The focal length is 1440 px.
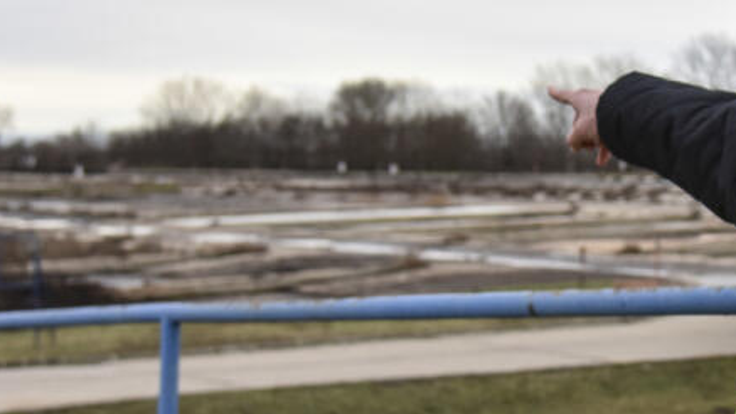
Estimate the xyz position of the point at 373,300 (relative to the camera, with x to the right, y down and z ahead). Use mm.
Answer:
(11, 208, 3192)

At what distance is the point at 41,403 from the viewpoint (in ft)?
40.1

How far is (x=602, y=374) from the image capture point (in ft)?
44.1

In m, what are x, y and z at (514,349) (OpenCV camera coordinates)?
(1.54, 1.49, 14.98)

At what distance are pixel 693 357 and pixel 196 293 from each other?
10826mm

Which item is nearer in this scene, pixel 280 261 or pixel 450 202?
pixel 280 261

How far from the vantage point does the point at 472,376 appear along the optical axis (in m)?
13.3

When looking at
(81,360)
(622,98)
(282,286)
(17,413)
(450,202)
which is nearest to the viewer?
(622,98)

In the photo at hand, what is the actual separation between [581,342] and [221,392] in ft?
15.4

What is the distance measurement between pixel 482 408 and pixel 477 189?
60.9m

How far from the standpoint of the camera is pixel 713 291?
2435 mm

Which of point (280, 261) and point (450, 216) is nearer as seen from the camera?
point (280, 261)

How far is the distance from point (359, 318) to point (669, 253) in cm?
2586

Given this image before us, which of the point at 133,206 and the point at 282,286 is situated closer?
the point at 282,286

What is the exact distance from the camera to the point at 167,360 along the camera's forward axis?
369 centimetres

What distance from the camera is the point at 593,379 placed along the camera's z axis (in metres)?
13.3

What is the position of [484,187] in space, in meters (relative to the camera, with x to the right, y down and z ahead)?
(6.13, -1.01, 75.74)

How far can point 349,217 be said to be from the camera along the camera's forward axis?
4602 centimetres

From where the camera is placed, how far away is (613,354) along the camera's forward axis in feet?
47.4

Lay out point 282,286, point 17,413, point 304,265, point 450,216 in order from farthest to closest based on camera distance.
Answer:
point 450,216, point 304,265, point 282,286, point 17,413

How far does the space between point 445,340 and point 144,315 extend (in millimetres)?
12032

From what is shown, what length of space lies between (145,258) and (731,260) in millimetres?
12271

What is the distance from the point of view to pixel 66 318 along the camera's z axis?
4.37 m
